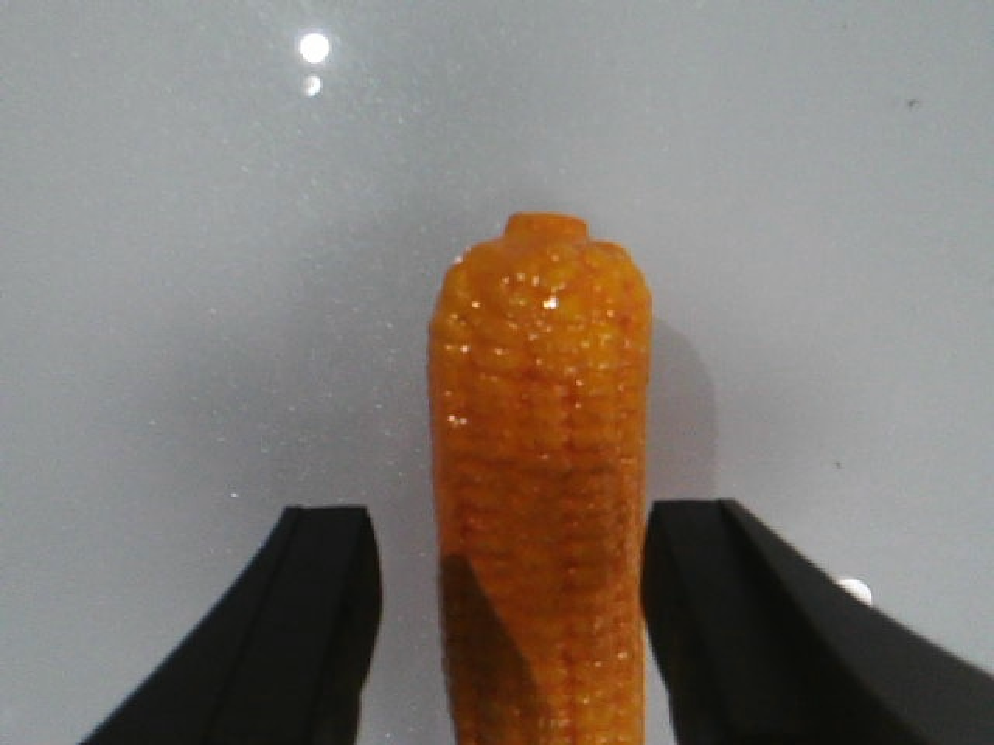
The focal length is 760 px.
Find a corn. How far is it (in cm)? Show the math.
Location: (544, 311)
Opposite edges: (434, 478), (643, 478)
Size in pixels = 643 − 434 = 209 px
Real size ≈ 4.0 cm
Depth = focal length × real size ÷ size in pixels = 760 × 4.0 ÷ 209 = 14.5 cm
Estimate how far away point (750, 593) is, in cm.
9.4
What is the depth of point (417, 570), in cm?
18.7
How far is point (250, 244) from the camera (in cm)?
19.6
